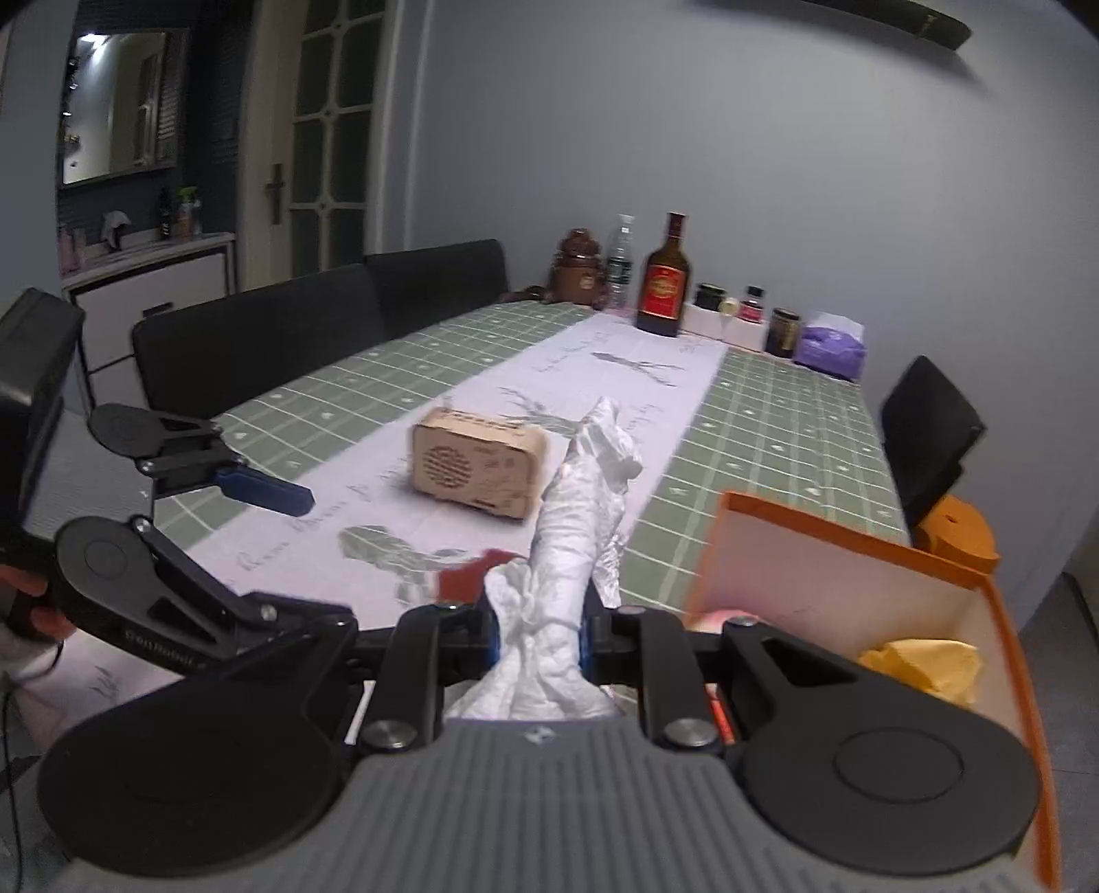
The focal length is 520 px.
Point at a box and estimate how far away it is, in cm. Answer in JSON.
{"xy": [471, 460], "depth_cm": 42.8}
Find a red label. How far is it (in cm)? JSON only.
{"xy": [661, 296], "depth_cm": 98.0}
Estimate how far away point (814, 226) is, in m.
0.92
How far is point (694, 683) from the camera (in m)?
0.07
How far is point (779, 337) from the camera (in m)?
1.00
